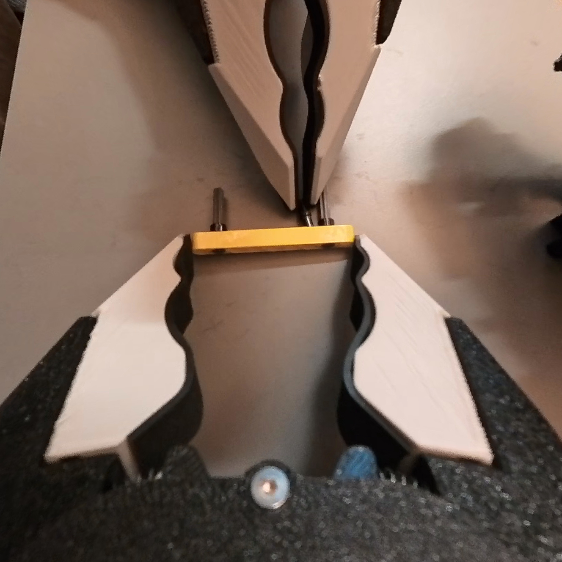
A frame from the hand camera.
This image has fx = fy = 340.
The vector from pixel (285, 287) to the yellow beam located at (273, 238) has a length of 22 millimeters.
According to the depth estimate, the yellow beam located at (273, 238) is 148 millimeters from the camera.
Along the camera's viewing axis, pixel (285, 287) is 152 millimeters out.
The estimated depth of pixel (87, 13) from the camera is 193 millimeters.
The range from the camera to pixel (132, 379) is 74 millimeters.
